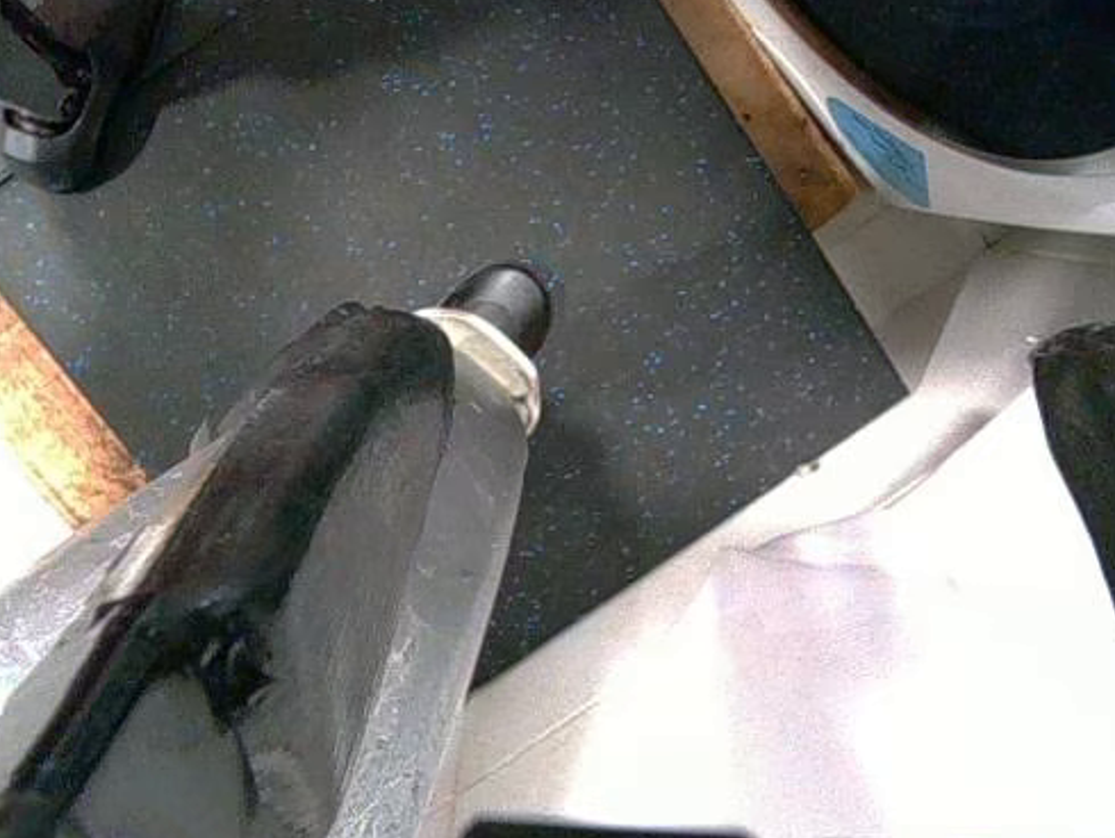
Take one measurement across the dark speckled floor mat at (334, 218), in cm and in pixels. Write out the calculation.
Actual size ≈ 47.7 cm
Endpoints: (83, 388), (656, 1)
Size in the image = √((656 - 83)² + (388 - 1)²) = 691 px
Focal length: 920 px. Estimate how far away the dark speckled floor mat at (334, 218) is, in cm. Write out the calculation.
Distance from the camera = focal length · actual size / size in the image = 920 · 47.7 / 691 = 63.5 cm
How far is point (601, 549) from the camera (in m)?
0.677
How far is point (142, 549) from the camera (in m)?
0.061
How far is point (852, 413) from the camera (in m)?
0.668
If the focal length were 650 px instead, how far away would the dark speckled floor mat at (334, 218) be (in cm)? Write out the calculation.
Distance from the camera = focal length · actual size / size in the image = 650 · 47.7 / 691 = 44.9 cm
